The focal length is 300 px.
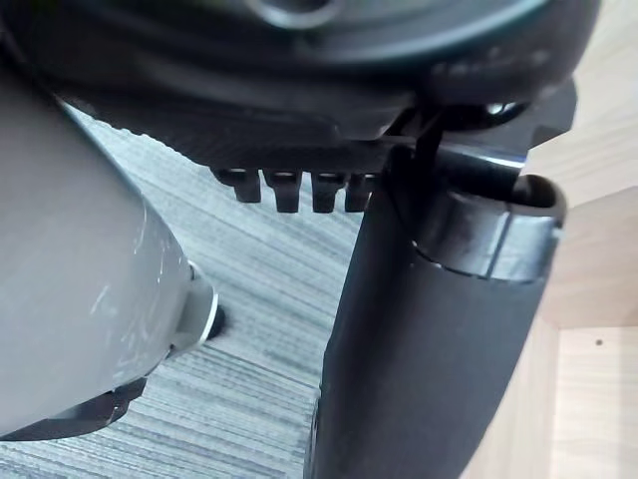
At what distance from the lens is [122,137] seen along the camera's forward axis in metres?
0.461

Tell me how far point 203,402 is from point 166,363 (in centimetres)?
7.5

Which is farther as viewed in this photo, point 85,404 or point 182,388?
point 182,388

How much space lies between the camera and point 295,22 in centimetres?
3.4

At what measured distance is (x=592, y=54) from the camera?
25.5 centimetres

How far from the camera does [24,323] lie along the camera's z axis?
6.1cm

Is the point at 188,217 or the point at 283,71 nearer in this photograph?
the point at 283,71

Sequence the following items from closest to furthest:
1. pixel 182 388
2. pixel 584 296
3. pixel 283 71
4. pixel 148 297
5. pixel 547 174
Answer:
pixel 283 71 < pixel 148 297 < pixel 547 174 < pixel 182 388 < pixel 584 296

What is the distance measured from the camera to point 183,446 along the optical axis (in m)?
0.402

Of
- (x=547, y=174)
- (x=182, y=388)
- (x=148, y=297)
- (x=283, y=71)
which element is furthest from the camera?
(x=182, y=388)

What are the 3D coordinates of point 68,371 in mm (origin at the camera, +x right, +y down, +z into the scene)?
(-70, 31, 80)

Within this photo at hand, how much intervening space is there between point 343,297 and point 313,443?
1.48 inches

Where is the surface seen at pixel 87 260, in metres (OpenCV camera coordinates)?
(-0.060, 0.002, 0.074)

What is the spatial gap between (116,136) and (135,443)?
17.17 inches

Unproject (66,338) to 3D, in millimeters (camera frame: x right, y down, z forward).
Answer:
(-66, 21, 74)

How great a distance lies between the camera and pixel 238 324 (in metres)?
0.464

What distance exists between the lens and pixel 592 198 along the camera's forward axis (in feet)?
1.136

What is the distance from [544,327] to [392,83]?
764 millimetres

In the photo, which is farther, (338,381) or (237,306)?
(237,306)

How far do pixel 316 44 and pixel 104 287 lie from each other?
8.5 centimetres

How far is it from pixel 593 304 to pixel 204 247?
2.139ft

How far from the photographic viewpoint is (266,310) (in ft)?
1.592

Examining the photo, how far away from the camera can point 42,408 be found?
77 mm
